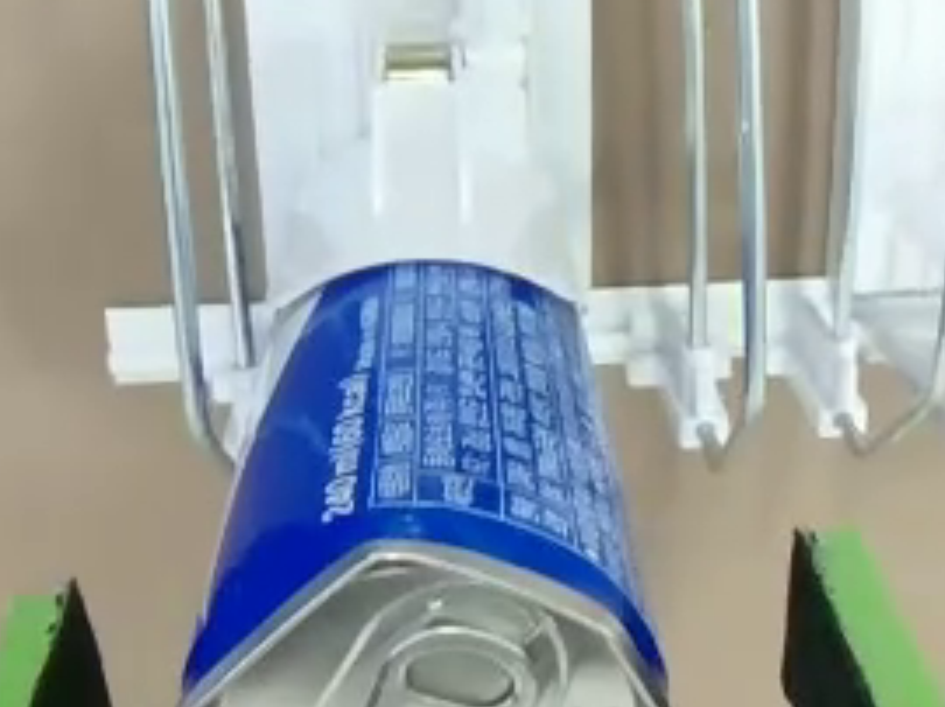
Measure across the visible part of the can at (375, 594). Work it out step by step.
Physical span ≈ 4.4 cm
Edge pixels: (198, 638), (627, 533)
Span in the image = √((627 - 198)² + (638 - 533)²) = 442 px
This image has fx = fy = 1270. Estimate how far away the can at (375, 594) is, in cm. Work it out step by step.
Distance = focal length × physical span / span in the image = 1270 × 4.4 / 442 = 12.6 cm
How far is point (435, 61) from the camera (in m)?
0.231
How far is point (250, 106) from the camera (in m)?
0.246
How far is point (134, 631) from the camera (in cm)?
29.0
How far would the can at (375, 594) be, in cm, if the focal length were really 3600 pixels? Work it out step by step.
Distance = focal length × physical span / span in the image = 3600 × 4.4 / 442 = 35.8 cm
